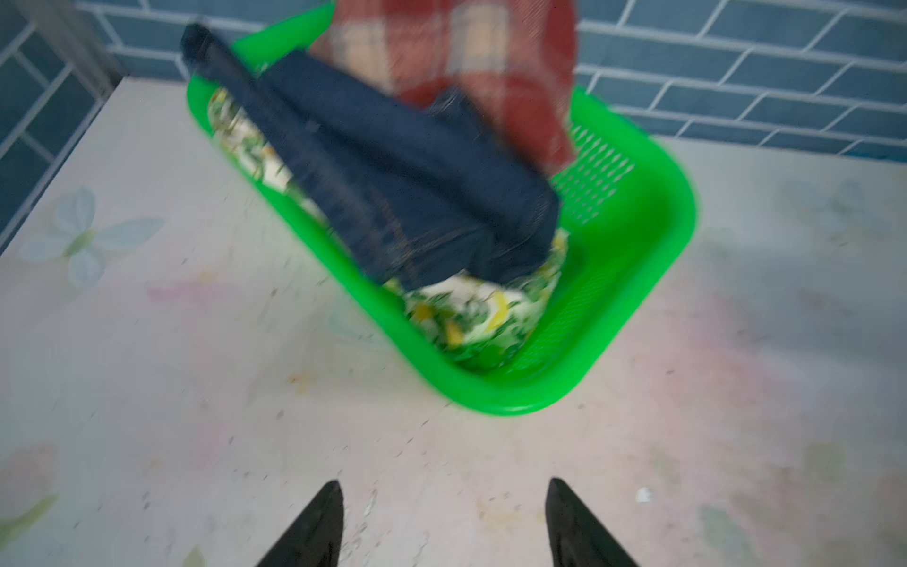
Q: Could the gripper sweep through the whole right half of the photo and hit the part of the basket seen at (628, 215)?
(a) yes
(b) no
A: a
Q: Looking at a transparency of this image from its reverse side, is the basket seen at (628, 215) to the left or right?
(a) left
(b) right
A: a
